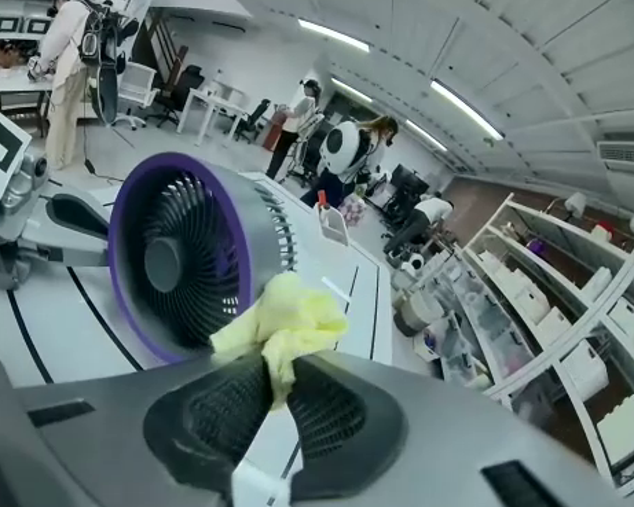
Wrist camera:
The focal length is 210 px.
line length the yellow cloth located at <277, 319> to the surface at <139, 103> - 349 cm
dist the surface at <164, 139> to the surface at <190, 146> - 40 cm
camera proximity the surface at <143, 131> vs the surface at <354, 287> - the surface at <354, 287>
